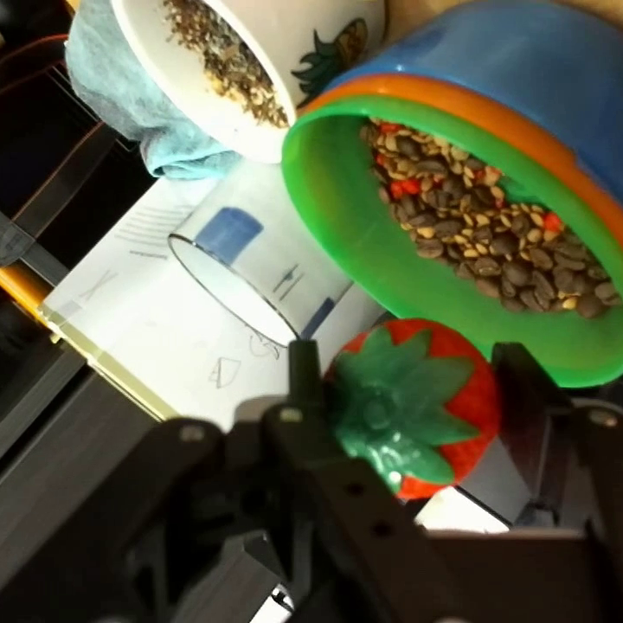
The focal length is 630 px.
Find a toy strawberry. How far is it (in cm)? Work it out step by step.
Pixel: (415, 409)
Opposite edges: (347, 344), (479, 458)
Apparent size = sqrt((479 - 347)^2 + (458 - 344)^2) = 174 px
Actual size: about 4.1 cm
Depth = focal length * actual size / apparent size = 630 * 4.1 / 174 = 14.8 cm
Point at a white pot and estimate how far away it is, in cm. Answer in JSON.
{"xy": [307, 37], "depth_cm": 18.9}
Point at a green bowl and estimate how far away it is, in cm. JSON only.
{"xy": [584, 349], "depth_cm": 20.4}
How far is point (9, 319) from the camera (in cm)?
77.6
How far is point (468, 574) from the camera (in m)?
0.085
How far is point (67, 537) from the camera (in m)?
0.089
